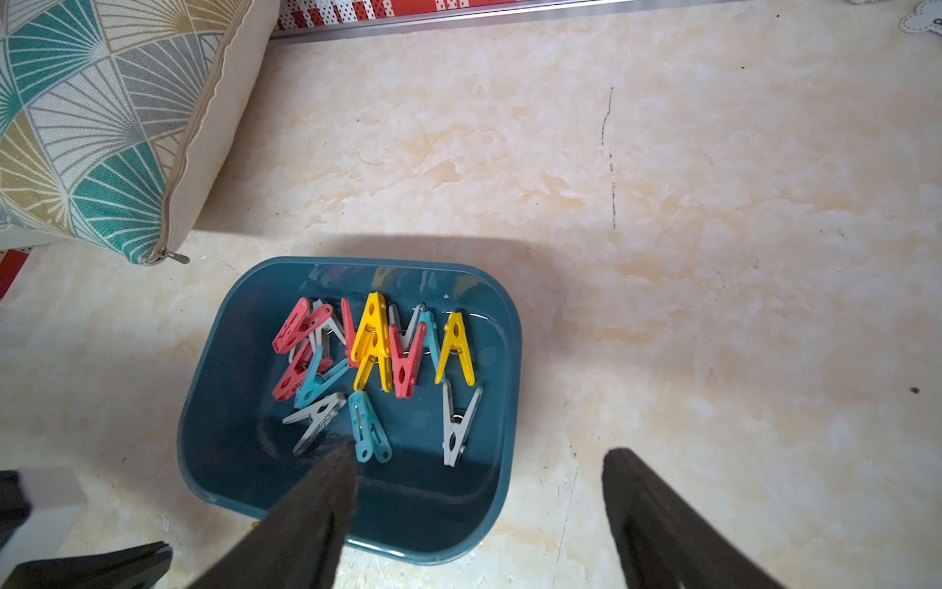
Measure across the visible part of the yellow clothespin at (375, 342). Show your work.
Actual size ≈ 3.1 cm
Endpoints: (353, 344), (389, 341)
Size in pixels = √((389 − 353)² + (344 − 341)²) = 36 px
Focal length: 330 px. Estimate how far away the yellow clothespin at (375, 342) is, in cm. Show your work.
Depth = focal length × actual size / size in pixels = 330 × 3.1 / 36 = 28.4 cm
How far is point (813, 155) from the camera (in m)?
0.265
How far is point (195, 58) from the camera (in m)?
0.319
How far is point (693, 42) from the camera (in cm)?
32.5
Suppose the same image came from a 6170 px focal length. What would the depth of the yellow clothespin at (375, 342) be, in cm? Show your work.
Depth = focal length × actual size / size in pixels = 6170 × 3.1 / 36 = 531.3 cm
